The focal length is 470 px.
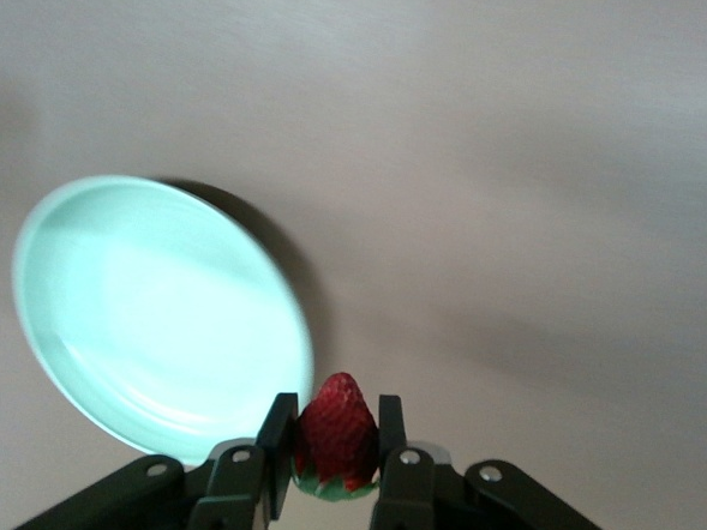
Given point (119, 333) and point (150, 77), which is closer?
point (150, 77)

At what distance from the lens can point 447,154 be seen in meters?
0.231

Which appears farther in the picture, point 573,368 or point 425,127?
point 573,368

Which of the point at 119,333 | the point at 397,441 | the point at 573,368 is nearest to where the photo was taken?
the point at 397,441

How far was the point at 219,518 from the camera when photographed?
0.088m

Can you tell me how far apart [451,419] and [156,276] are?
20.6 centimetres

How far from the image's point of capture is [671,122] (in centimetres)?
20.3

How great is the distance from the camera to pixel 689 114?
200 millimetres

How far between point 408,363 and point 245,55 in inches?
7.64

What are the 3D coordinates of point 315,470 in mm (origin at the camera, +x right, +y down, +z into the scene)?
(-11, 61, 137)

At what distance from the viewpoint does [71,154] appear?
28.4 centimetres

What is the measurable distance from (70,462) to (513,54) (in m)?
0.447

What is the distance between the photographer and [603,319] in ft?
0.796

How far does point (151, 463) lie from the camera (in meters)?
0.111

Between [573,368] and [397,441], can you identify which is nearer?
[397,441]

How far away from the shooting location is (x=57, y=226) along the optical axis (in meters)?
0.283

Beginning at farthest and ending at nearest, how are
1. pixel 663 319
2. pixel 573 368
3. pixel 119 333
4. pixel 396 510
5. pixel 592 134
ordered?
pixel 119 333
pixel 573 368
pixel 663 319
pixel 592 134
pixel 396 510

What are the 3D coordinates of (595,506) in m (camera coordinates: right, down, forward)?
(0.153, 0.152, 0.286)

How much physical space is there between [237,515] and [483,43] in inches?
8.21

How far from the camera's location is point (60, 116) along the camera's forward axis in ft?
0.907

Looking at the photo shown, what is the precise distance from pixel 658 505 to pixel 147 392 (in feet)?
1.118

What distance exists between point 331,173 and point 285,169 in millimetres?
27

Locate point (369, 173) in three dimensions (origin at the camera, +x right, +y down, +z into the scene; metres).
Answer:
(0.008, -0.048, 0.244)
